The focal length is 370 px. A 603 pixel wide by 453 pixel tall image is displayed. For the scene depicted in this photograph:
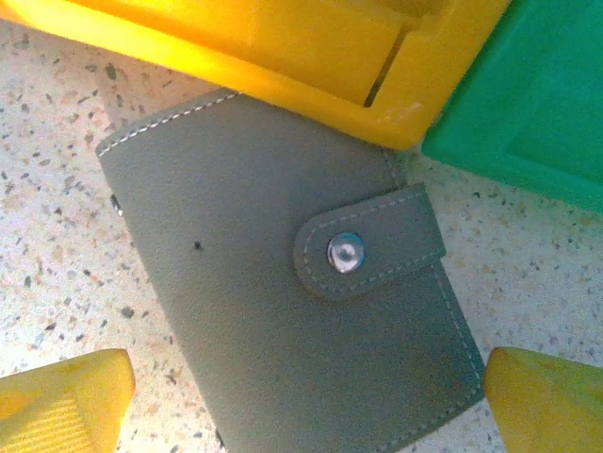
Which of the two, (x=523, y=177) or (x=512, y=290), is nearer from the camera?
(x=523, y=177)

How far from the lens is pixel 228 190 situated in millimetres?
97

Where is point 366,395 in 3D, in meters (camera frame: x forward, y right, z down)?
(0.095, 0.017, 0.043)

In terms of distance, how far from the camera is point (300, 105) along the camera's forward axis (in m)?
0.088

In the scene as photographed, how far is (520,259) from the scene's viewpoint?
4.87 inches

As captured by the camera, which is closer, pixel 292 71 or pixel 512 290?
pixel 292 71

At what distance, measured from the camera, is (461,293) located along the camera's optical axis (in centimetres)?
12.2

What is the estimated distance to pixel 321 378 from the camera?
0.095 m

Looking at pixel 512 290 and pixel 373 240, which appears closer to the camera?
pixel 373 240

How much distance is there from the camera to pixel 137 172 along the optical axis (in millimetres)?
98

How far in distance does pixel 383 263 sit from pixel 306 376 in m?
0.035

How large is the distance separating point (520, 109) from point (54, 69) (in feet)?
0.424

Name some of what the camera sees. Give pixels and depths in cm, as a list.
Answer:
- card holder [273, 321]: 9.6 cm
- silver snap [346, 253]: 9.3 cm

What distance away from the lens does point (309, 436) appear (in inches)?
3.73

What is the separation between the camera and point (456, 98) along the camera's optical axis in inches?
3.16

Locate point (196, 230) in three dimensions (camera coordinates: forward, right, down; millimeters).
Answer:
(96, -28, 0)

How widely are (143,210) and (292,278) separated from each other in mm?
44

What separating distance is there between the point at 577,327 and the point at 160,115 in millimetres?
149
